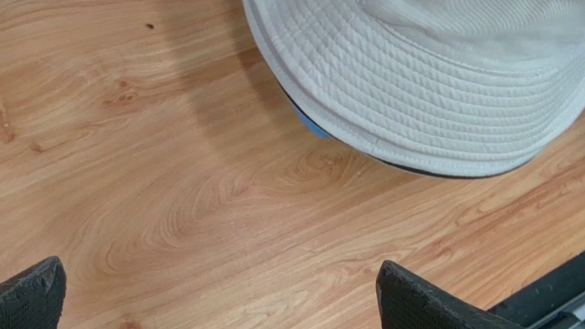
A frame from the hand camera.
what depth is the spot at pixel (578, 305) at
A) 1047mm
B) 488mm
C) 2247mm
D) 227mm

B

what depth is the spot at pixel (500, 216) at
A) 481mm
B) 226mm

A

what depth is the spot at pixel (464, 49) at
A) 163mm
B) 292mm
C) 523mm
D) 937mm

B

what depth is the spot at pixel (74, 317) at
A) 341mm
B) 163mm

A

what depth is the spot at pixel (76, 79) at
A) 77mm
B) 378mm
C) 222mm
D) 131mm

B

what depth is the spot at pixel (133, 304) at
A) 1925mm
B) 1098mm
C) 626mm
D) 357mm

D

